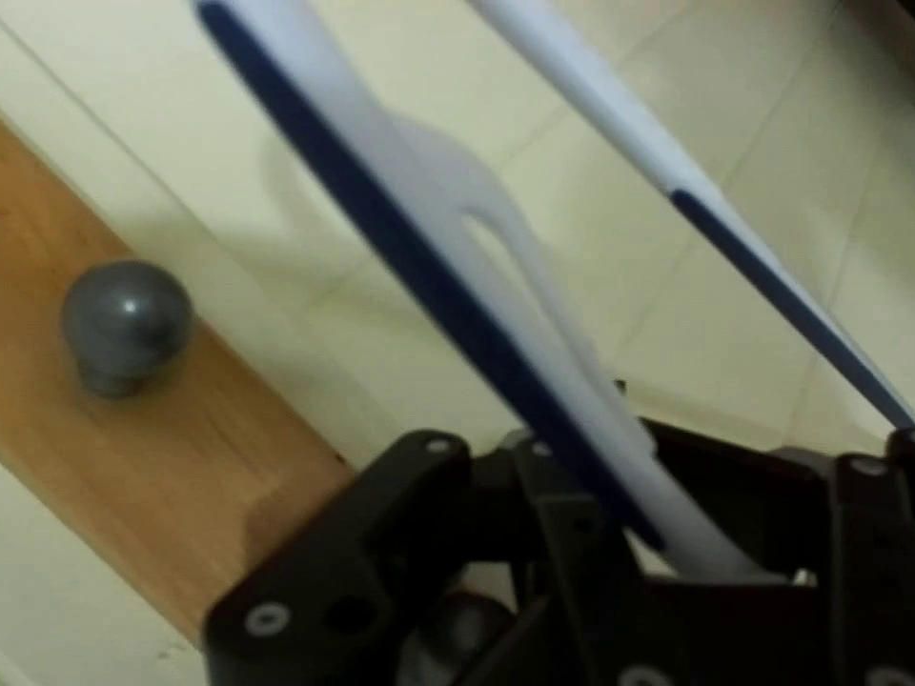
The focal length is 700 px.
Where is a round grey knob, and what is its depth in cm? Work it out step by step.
Position in the image: (129, 312)
Edge pixels: (105, 263), (150, 376)
Size in pixels = √((150 - 105)² + (376 - 263)²) = 122 px
Actual size ≈ 2.0 cm
Depth = focal length × actual size / size in pixels = 700 × 2.0 / 122 = 11.5 cm
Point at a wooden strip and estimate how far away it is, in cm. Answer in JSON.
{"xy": [183, 473], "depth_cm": 13.4}
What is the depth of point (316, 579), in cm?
9.4
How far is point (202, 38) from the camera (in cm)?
24.0
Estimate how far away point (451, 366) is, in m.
0.231
